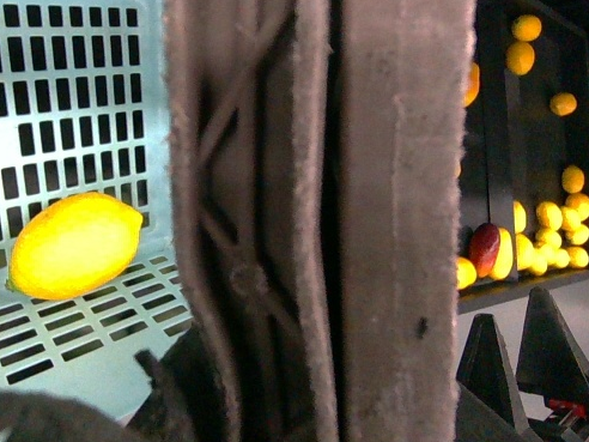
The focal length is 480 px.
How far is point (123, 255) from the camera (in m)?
0.311
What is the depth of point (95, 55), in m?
0.325
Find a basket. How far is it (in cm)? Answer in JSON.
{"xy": [7, 58], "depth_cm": 29.2}
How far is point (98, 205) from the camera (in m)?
0.305
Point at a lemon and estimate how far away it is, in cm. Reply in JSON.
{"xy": [77, 243], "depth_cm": 29.0}
